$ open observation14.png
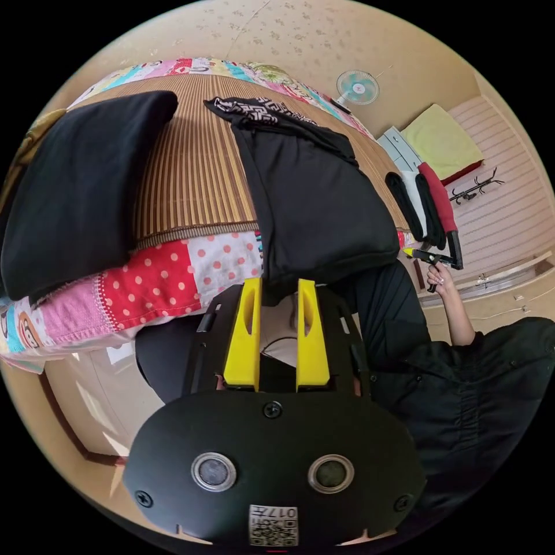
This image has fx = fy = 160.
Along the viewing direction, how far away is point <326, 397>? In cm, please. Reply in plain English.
Looks like 4.9 centimetres.
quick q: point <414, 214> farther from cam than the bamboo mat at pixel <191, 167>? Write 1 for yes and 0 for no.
1
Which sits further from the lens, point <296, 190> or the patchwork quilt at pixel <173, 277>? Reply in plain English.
The farther one is point <296, 190>.
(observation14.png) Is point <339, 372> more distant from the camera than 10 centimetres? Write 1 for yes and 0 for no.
0
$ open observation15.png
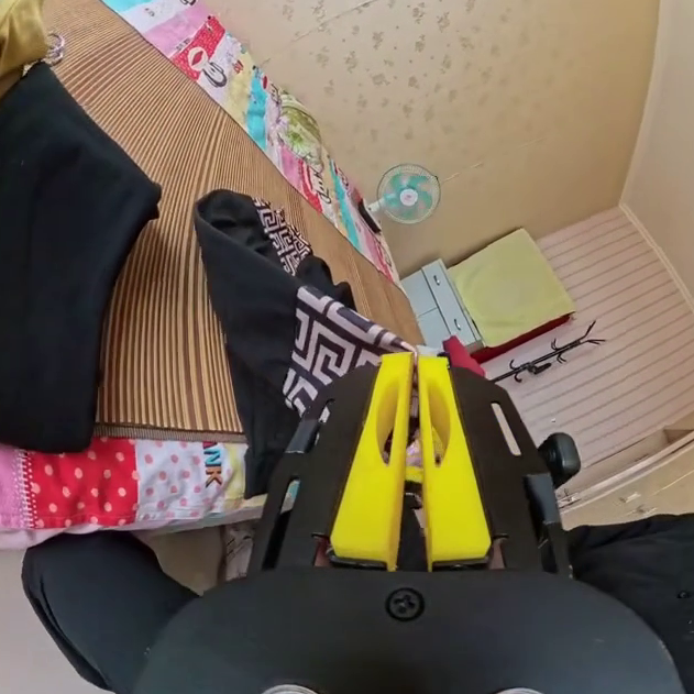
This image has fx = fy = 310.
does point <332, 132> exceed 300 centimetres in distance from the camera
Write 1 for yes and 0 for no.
0
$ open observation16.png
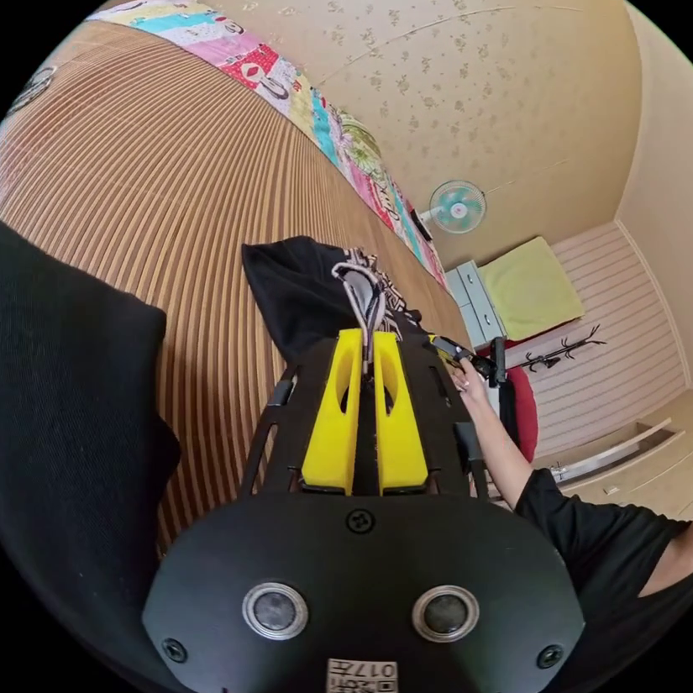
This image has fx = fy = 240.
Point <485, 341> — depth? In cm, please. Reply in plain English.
Approximately 194.7 centimetres.
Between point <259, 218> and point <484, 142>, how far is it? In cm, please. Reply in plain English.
roughly 163.3 centimetres
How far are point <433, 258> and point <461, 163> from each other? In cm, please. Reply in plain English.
Around 71.7 centimetres.
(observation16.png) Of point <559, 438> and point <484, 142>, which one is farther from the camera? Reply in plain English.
Point <559, 438> lies farther out.
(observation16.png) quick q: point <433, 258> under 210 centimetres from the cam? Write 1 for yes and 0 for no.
1
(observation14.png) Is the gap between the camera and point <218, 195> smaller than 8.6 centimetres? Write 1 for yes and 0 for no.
0
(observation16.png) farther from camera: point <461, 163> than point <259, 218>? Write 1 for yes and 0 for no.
1
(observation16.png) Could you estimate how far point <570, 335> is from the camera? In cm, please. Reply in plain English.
173.0 centimetres.
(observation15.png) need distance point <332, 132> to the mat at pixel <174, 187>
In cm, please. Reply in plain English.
Straight line: 137.3 centimetres.
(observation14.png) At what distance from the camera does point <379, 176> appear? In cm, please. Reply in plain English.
The depth is 55.4 centimetres.
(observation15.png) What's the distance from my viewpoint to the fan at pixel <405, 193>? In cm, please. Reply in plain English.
Maybe 161.5 centimetres.
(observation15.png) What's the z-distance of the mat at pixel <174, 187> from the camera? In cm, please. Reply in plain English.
44.0 centimetres from the camera.
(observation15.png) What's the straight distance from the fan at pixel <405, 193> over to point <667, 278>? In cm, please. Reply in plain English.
They're about 276.8 centimetres apart.
